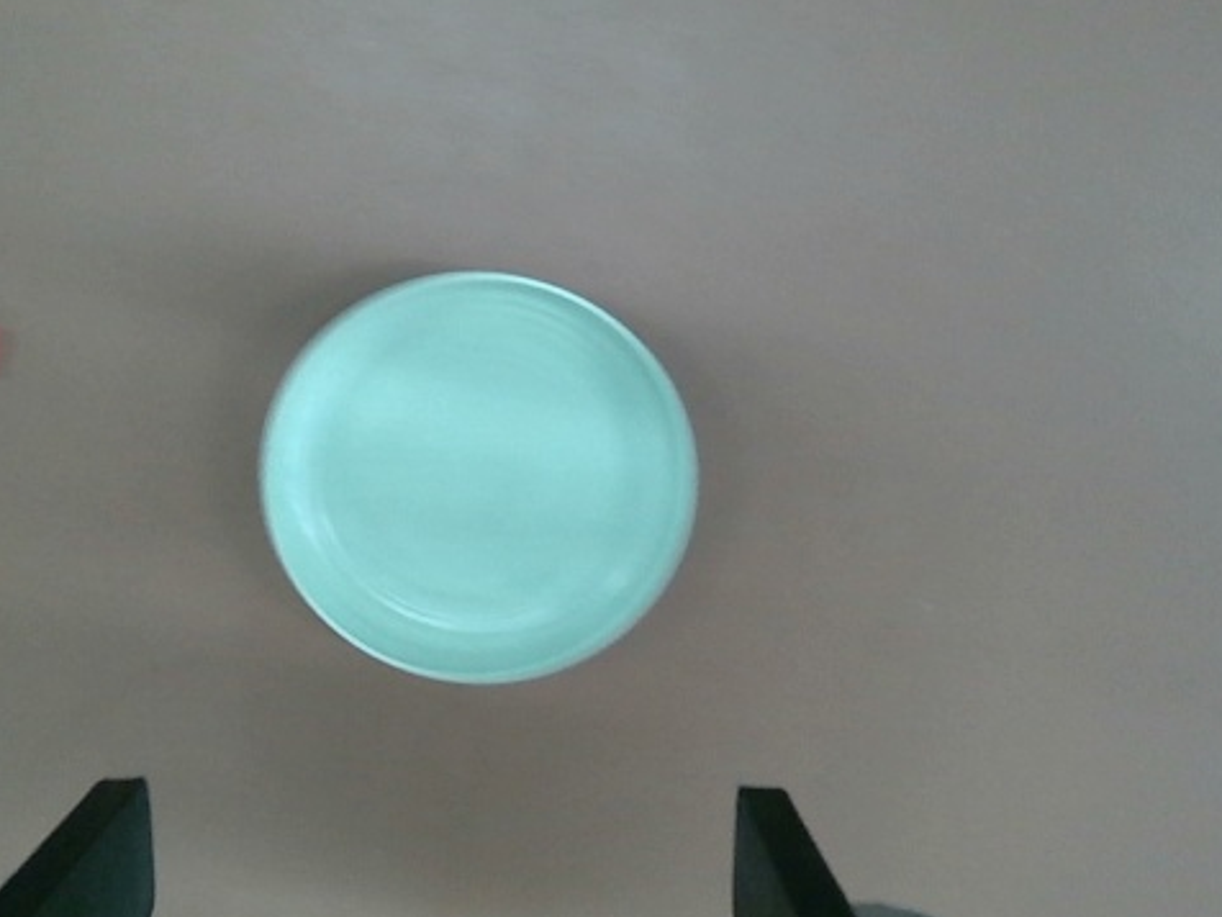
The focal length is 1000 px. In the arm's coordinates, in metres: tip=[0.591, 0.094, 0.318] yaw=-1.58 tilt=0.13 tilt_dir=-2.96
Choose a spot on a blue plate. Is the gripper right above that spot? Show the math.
Blue plate: pixel (478, 468)
Where the gripper would land: (470, 409)
Error right in the image ≈ 0.003 m
Error up in the image ≈ -0.029 m
Image right, in the arm's axes = (cos(yaw), sin(yaw)) = (cos(-1.58), sin(-1.58)) = (-0.009, -1.000)
Image up, in the arm's axes = (-sin(yaw), cos(yaw)) = (1.000, -0.009)
Move = error right × image right + error up × image up = 0.003 × (-0.009, -1.000) + (-0.029) × (1.000, -0.009) = (-0.029, -0.003) m
Target = tip + move = (0.591, 0.094) + (-0.029, -0.003) = (0.562, 0.091) m
Length of the move = √((-0.029)² + (-0.003)²) = 0.029 m
Lined up (within 0.02 m)? 0.029 ≥ 0.02, so no
